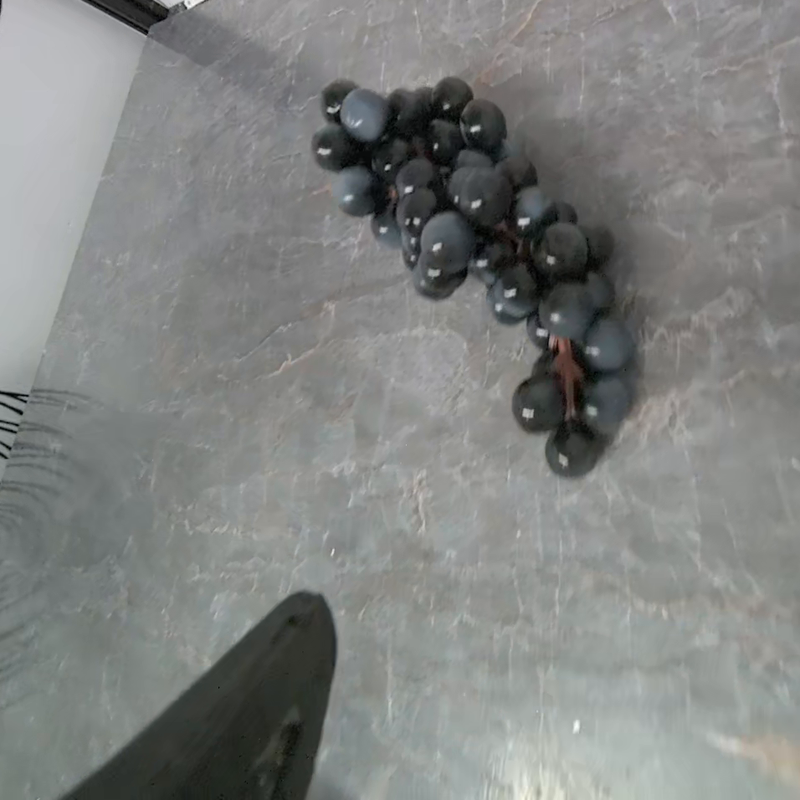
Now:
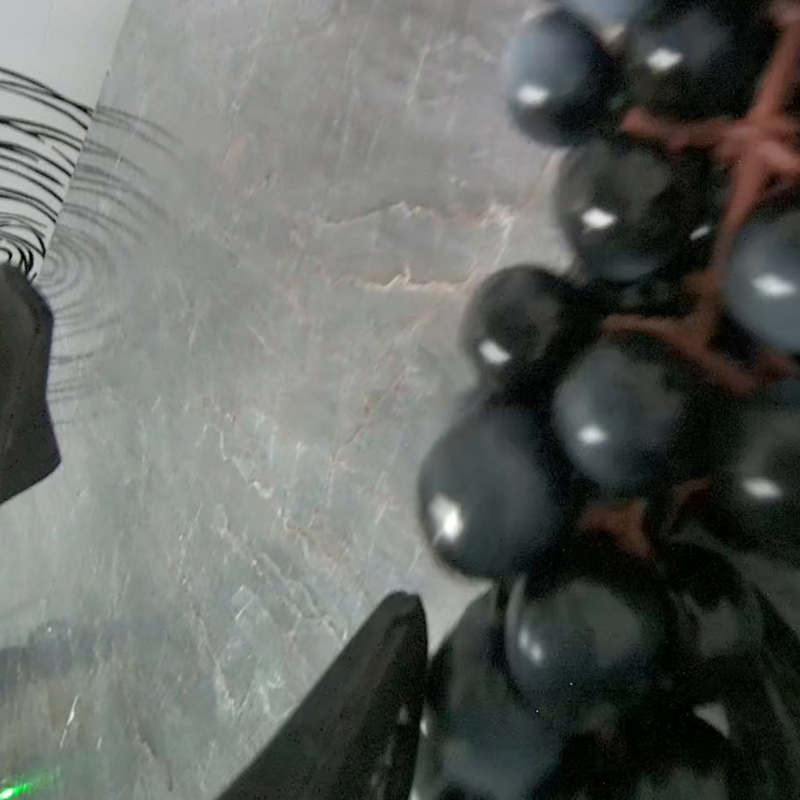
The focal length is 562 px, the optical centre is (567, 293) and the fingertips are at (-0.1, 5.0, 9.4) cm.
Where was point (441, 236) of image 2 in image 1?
[303, 330]
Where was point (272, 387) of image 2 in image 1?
[218, 467]
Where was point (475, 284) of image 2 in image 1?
[323, 340]
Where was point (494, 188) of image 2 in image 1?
[324, 296]
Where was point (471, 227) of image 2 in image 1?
[316, 318]
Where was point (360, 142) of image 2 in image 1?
[253, 308]
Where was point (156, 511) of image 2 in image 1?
[139, 612]
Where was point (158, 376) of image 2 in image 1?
[127, 524]
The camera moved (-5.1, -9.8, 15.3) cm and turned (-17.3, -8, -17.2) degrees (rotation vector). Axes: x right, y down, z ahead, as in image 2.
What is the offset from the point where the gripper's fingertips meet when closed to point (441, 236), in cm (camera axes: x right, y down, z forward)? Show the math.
Match in image 1: (303, 330)
Lens distortion: small, but non-square pixels can throw off triangulation
Estimated depth ~ 16.0 cm
Right of the camera = (x - centre x) * depth / focal length = (441 - 567) * 16.0 / 562 = -3.6 cm
Down from the camera = (y - centre y) * depth / focal length = (236 - 293) * 16.0 / 562 = -1.6 cm
Offset = (right, down, depth) - fingertips = (-3.6, -1.6, 16.0) - (-0.1, 5.0, 9.4) = (-3.5, -6.6, 6.6) cm
Would closing now pinch that exact spot? no
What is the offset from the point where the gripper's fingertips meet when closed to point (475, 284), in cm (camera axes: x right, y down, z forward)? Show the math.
Match in image 1: (323, 340)
Lens distortion: small
Corrected for the turn = (323, 340) rotated by (17.3, 8, 17.2) degrees = (426, 109)
Disparity in y = 109 - 284 = -175 px
Pixels from centre = 109 - 293 = -184 px
Depth = (focal length * move down - pixels from centre * move ahead) / disparity = (562 * (-9.8) - (-184) * 15.3) / (-175) = (-5507.6 - (-2815.2)) / (-175) = -2692.4 / (-175) = 15.4 cm
Right of the camera = (x - centre x) * depth / focal length = (475 - 567) * 15.4 / 562 = -2.5 cm
Down from the camera = (y - centre y) * depth / focal length = (284 - 293) * 15.4 / 562 = -0.2 cm
Offset = (right, down, depth) - fingertips = (-2.5, -0.2, 15.4) - (-0.1, 5.0, 9.4) = (-2.4, -5.2, 6.0) cm
Would closing now pinch that exact spot? no
